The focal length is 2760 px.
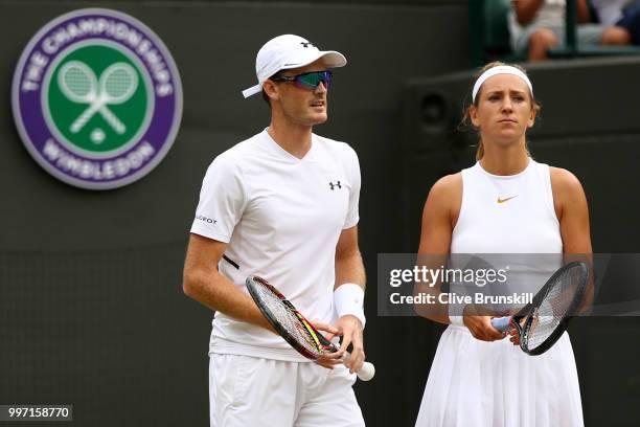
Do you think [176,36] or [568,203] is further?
[176,36]

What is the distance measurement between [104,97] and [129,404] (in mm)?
1633

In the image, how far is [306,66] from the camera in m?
9.37

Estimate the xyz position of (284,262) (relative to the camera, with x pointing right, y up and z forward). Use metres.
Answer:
(-0.12, -0.16, 9.28)

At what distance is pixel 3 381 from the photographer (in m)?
14.1

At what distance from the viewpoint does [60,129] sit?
1389 centimetres

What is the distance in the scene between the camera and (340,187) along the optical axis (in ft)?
31.3

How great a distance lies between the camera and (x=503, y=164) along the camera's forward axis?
32.4 ft

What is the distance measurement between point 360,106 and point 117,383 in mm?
2120

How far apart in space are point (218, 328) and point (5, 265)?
15.4 ft

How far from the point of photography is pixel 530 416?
31.0ft

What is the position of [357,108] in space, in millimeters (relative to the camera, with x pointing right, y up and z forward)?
(205, 579, 15211)

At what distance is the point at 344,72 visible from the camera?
15117 mm

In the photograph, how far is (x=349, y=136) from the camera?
596 inches

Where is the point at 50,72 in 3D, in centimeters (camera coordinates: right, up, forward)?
(-135, 71, 1386)

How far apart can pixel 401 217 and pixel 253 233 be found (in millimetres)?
6154

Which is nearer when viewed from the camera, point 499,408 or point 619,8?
point 499,408

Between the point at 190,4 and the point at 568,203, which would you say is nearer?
the point at 568,203

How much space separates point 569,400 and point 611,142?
4.66m

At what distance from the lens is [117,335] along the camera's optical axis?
14.4m

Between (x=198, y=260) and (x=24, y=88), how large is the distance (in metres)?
4.77
